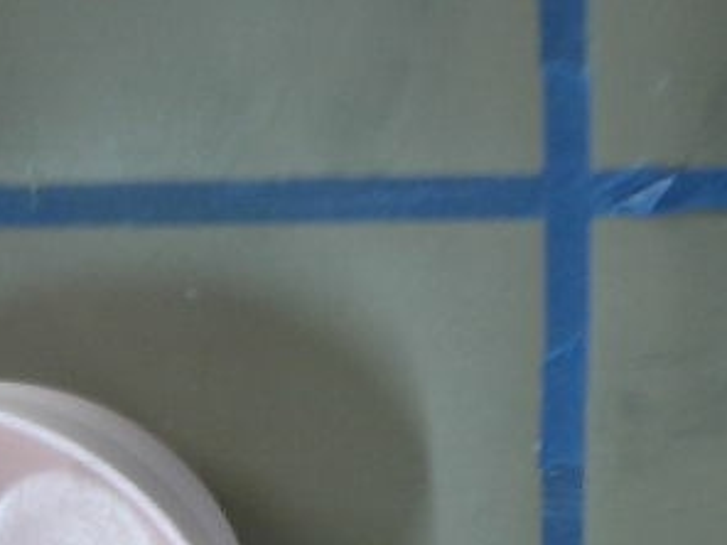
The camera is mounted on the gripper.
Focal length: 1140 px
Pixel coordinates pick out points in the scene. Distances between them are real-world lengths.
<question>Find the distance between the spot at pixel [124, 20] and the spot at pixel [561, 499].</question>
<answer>Best guess: 5.6 inches.</answer>
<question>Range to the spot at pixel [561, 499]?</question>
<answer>It's roughly 10.1 inches from the lens.</answer>
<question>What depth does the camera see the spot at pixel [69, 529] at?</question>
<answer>11.0 inches.</answer>
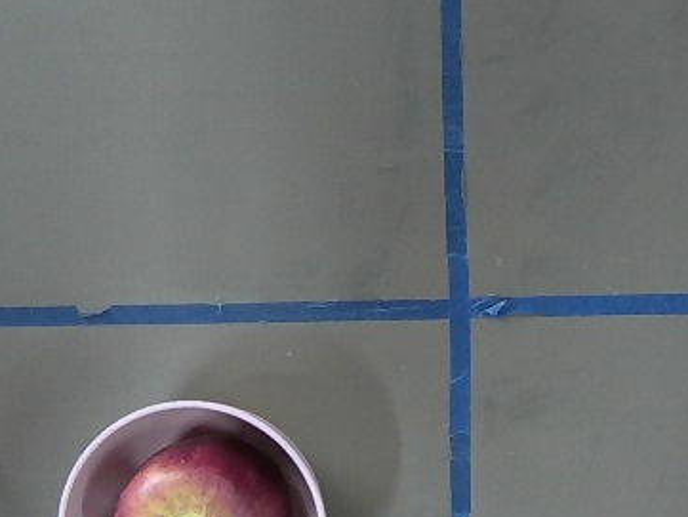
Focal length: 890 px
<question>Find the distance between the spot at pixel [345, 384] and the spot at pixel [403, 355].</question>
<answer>Best guess: 1.2 inches.</answer>
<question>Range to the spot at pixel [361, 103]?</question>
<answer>It's roughly 17.0 inches from the lens.</answer>
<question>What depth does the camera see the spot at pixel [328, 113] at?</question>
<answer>17.1 inches.</answer>
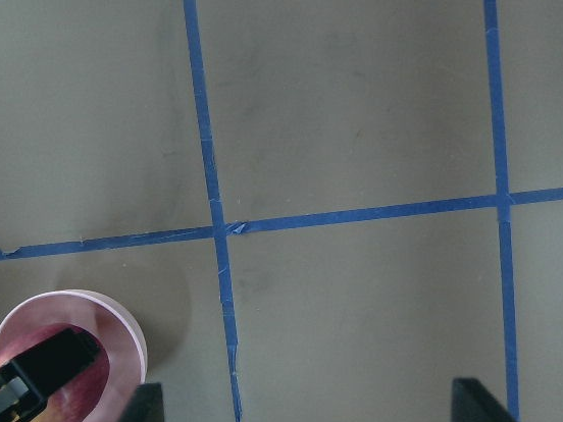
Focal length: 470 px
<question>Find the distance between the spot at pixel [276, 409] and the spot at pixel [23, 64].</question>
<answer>Best guess: 14.1 inches.</answer>
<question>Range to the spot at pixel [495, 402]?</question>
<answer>It's roughly 5.0 inches from the lens.</answer>
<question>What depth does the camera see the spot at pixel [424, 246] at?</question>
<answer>15.5 inches.</answer>
